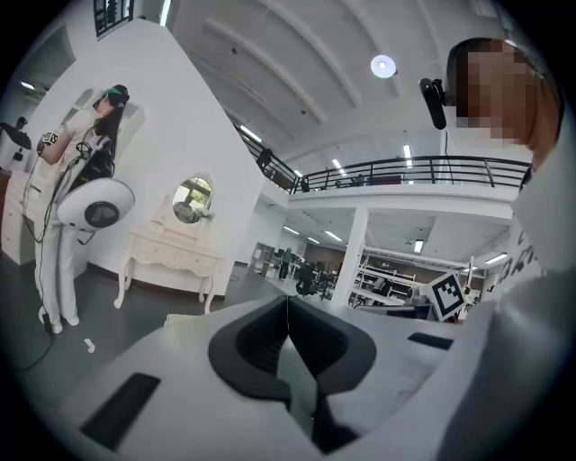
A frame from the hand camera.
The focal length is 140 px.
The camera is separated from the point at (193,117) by 1.237 meters.
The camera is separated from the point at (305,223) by 5.387 meters.
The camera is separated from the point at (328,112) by 3.902 meters.
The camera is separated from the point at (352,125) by 3.538 meters.
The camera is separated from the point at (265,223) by 5.151 meters.
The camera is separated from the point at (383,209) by 2.349 meters.
